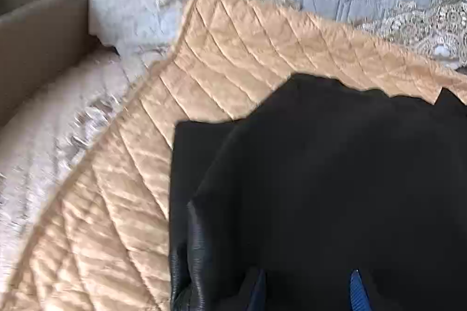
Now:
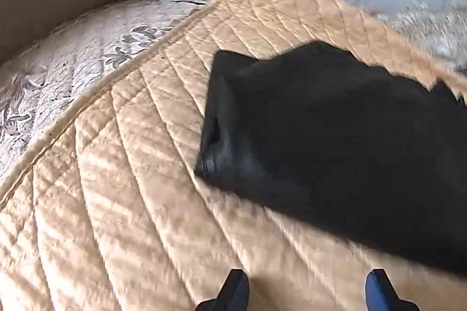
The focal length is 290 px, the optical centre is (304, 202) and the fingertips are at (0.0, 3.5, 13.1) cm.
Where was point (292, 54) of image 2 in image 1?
[272, 101]
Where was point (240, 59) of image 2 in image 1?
[206, 130]
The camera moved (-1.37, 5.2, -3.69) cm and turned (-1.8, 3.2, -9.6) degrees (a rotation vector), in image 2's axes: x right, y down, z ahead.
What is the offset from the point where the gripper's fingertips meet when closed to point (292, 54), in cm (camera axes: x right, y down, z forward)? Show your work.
In image 1: (272, 101)
Lens distortion: too large to triangulate
Depth ~ 23.1 cm
Right of the camera ~ -1.1 cm
Down from the camera ~ -13.0 cm
From the fingertips = (right, down, depth) - fingertips = (-1.1, -13.0, 23.1) - (0.0, 3.5, 13.1) = (-1.1, -16.5, 10.0) cm
Between the fingers? no
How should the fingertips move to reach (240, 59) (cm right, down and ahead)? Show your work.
In image 1: (206, 130)
Lens distortion: too large to triangulate
Depth ~ 21.6 cm
Right of the camera ~ -5.3 cm
Down from the camera ~ -11.8 cm
From the fingertips = (right, down, depth) - fingertips = (-5.3, -11.8, 21.6) - (0.0, 3.5, 13.1) = (-5.3, -15.3, 8.5) cm
Between the fingers? no
